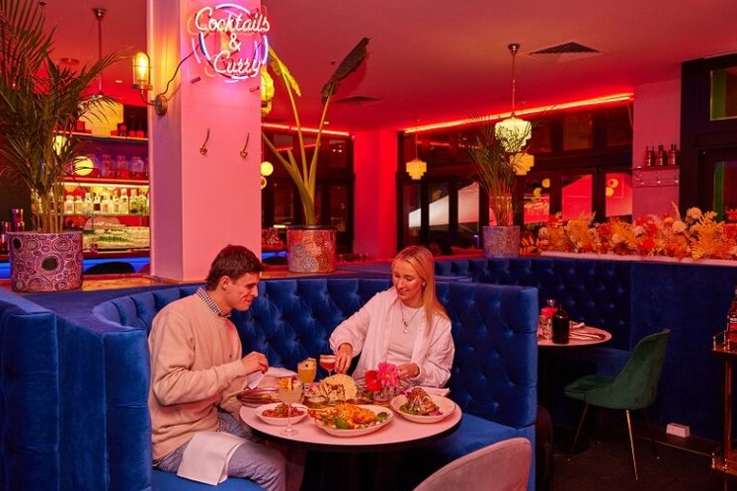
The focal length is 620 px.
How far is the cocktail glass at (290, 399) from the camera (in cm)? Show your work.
Edges: (296, 378), (288, 434)
Actual size ≈ 22.9 cm
Apparent size = √((296 - 288)² + (434 - 378)²) = 57 px
Depth = focal length · actual size / apparent size = 620 · 22.9 / 57 = 249.1 cm
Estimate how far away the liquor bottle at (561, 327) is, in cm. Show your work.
Edges: (560, 306), (560, 344)
Actual size ≈ 26.1 cm
Apparent size = 344 - 306 = 38 px
Depth = focal length · actual size / apparent size = 620 · 26.1 / 38 = 425.8 cm
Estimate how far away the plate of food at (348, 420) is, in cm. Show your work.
Edges: (312, 417), (393, 417)
Actual size ≈ 30.5 cm
Apparent size = 393 - 312 = 81 px
Depth = focal length · actual size / apparent size = 620 · 30.5 / 81 = 233.5 cm
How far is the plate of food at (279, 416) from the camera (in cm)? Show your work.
Edges: (256, 414), (308, 414)
Actual size ≈ 20.3 cm
Apparent size = 308 - 256 = 52 px
Depth = focal length · actual size / apparent size = 620 · 20.3 / 52 = 242.0 cm
